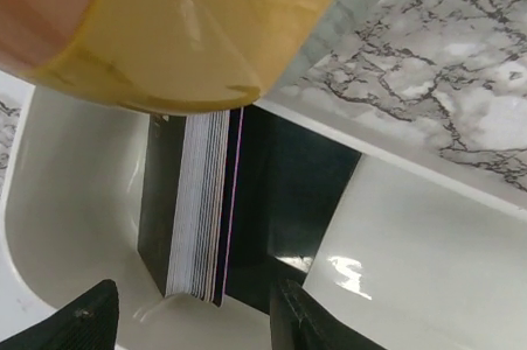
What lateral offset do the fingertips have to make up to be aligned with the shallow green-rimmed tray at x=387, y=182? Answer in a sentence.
I don't see any shallow green-rimmed tray in this image.
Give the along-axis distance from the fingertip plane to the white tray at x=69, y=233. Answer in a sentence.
The forward offset of the white tray at x=69, y=233 from the gripper's fingertips along the gripper's pointing direction is 2.2 in.
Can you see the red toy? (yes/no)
No
